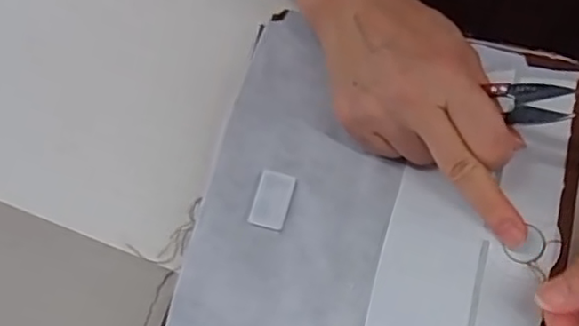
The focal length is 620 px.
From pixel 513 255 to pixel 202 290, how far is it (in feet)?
0.538

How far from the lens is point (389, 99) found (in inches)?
12.21

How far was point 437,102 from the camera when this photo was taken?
0.994 feet

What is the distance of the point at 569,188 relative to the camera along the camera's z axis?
0.311 metres

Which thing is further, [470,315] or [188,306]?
[188,306]

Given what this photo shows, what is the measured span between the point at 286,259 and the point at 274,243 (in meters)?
0.012

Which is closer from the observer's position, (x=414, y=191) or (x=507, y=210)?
(x=507, y=210)

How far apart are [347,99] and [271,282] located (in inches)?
4.16

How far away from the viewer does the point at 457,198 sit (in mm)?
328

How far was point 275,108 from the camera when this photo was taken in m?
0.372

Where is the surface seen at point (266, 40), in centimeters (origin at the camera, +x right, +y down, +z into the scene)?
(-1.2, -7.3, 39.1)

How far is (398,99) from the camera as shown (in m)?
0.308

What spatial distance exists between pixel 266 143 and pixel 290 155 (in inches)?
0.59

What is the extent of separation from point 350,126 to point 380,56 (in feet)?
0.130

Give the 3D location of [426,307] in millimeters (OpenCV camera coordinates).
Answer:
(69, 74, 307)

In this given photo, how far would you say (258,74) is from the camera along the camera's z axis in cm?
37.9

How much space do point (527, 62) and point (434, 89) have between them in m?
0.101

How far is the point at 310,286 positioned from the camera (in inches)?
12.97

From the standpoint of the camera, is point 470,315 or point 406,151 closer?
point 470,315

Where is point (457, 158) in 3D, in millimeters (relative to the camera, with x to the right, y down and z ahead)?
(83, -3, 301)

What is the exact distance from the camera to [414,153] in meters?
0.335
